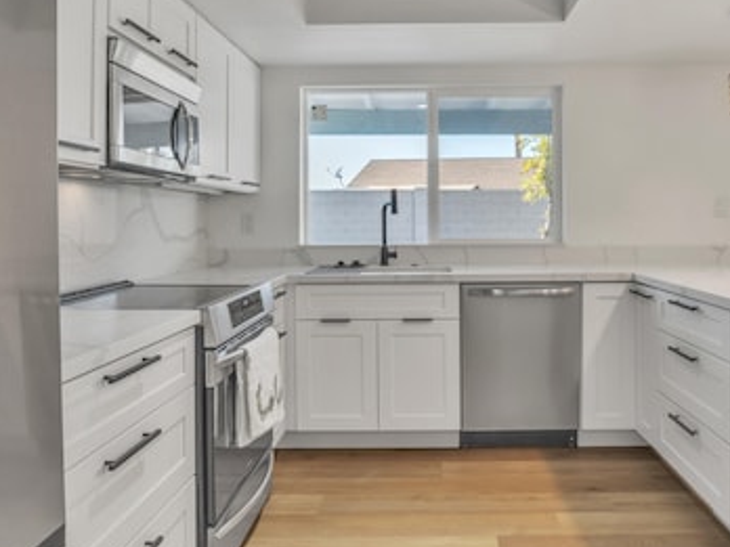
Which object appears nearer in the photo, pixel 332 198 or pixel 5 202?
pixel 5 202

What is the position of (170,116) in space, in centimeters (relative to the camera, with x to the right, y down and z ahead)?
(-71, -60, 226)

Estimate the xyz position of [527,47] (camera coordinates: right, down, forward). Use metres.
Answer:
(0.88, -1.22, 3.01)

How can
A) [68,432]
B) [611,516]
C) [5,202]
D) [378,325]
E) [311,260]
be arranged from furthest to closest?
[311,260]
[378,325]
[611,516]
[68,432]
[5,202]

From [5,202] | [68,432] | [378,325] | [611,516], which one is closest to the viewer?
[5,202]

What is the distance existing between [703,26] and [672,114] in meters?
0.78

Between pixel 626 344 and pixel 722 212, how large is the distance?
3.86ft

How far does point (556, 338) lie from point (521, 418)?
1.43 feet

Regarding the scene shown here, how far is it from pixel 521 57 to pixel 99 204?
229cm

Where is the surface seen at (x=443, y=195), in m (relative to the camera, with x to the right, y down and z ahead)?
(0.50, -0.49, 3.58)

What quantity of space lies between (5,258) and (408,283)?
2.17 meters

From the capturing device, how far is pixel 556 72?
3.35 m

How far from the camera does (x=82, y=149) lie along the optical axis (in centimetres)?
179

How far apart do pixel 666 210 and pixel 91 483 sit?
10.5ft

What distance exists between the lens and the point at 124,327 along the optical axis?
5.22ft

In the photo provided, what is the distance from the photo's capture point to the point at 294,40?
9.84 feet

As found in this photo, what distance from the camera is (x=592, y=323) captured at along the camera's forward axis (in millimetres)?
2883

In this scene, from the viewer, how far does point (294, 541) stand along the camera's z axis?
89.7 inches

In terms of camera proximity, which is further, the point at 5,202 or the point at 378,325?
the point at 378,325

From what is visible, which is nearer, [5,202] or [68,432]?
[5,202]

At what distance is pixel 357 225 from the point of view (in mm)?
3648

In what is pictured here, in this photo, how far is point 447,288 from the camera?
9.63 ft

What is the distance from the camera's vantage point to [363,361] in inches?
118
